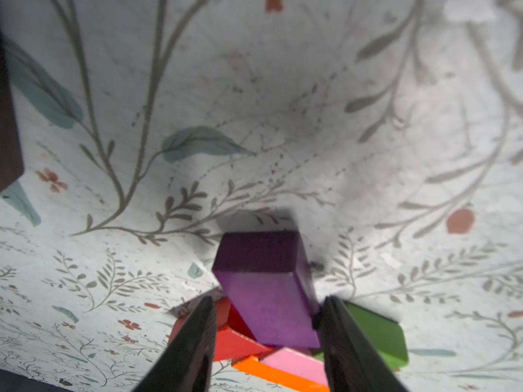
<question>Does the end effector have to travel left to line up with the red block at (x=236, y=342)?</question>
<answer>yes</answer>
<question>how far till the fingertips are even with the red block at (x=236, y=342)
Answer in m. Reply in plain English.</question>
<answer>The gripper's remaining advance to be level with the red block at (x=236, y=342) is 0.008 m.</answer>
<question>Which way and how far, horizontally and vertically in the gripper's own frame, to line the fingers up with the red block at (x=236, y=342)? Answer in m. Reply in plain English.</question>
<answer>In gripper coordinates, pointing the fingers straight at the red block at (x=236, y=342) calls for a shift of 0.018 m left and 0.034 m down.</answer>
